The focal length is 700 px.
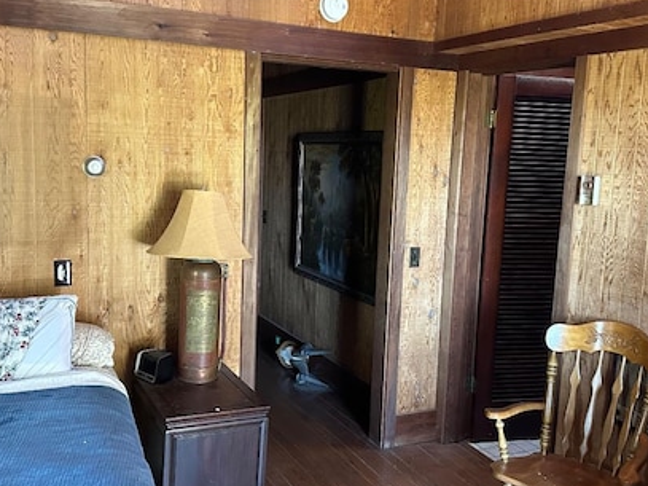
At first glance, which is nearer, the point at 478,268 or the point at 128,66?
the point at 128,66

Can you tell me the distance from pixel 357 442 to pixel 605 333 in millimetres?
1692

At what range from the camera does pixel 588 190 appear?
298 centimetres

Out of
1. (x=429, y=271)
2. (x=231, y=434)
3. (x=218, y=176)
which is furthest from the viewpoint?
(x=429, y=271)

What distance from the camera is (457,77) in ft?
12.6

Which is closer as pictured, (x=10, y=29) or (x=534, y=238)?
(x=10, y=29)

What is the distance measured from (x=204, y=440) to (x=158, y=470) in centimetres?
23

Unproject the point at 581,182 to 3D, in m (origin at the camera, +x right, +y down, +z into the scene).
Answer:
(1.11, -0.26, 3.01)

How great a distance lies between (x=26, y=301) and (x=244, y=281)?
3.38 ft

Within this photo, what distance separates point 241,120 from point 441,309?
157 centimetres

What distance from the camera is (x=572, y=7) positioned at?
2.94 metres

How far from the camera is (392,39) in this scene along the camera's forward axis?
12.0 ft

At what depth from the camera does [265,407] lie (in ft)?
9.22

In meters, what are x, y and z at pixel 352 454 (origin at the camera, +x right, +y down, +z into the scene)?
(0.16, 1.16, 3.83)

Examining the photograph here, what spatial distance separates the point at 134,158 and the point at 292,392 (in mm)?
2220

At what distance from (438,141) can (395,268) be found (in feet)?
2.44

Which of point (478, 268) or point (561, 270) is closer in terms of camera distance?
point (561, 270)

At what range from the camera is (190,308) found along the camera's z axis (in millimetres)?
2973

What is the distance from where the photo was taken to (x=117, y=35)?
308cm

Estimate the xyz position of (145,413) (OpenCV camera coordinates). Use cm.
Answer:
(-75, 72, 296)

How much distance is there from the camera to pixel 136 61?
123 inches

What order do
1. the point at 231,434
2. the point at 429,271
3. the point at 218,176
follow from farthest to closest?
the point at 429,271, the point at 218,176, the point at 231,434

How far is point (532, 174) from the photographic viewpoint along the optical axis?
12.8ft
